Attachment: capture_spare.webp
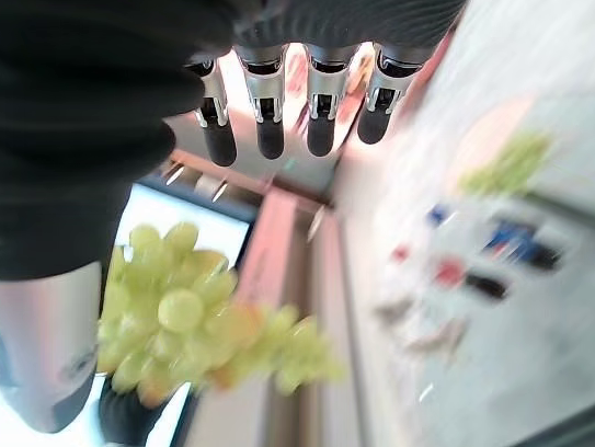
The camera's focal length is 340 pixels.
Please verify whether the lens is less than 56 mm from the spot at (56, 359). No
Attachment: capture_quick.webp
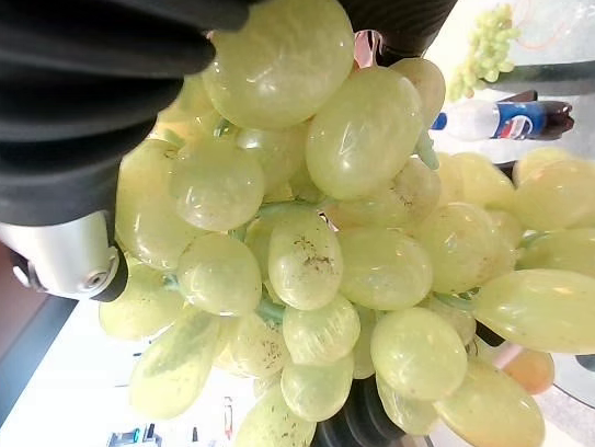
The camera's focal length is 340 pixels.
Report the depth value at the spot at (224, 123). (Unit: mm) 92
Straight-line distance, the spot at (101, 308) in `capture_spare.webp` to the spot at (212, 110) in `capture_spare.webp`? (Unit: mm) 134
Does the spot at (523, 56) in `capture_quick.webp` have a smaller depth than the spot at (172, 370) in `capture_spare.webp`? No
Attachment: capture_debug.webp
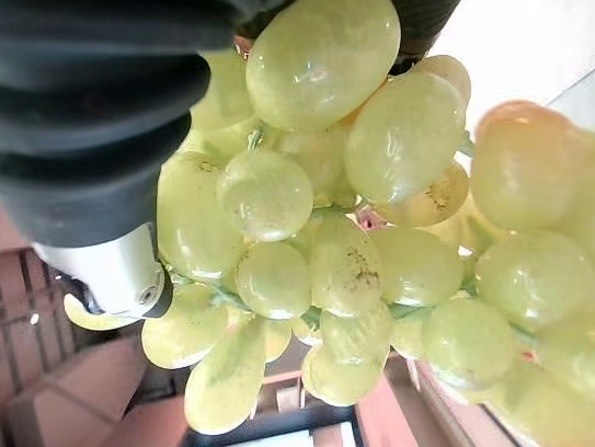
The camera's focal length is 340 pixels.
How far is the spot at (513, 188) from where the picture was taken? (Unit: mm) 90
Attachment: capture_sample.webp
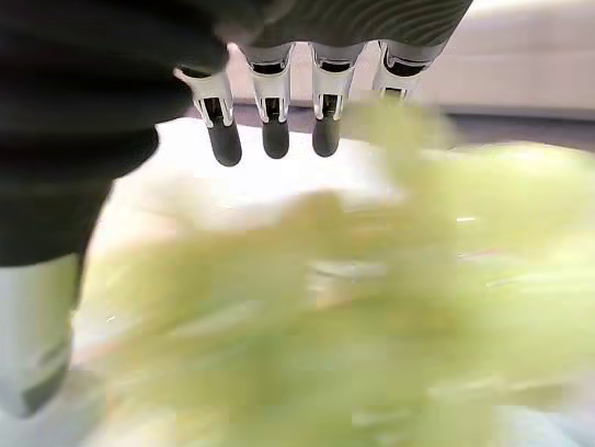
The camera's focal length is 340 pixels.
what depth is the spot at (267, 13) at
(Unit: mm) 54
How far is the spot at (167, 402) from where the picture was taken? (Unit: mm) 138
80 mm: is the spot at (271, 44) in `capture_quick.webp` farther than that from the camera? No
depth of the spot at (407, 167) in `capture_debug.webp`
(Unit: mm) 80
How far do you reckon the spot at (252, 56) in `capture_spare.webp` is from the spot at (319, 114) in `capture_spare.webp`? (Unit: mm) 65
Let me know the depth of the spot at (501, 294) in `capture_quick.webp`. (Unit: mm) 98
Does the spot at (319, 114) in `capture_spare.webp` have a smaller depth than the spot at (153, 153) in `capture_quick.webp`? No
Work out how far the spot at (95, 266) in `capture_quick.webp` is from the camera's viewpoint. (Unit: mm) 71
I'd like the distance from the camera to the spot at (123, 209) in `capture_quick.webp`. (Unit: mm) 88
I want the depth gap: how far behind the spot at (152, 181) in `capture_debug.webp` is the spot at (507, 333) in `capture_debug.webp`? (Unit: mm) 36
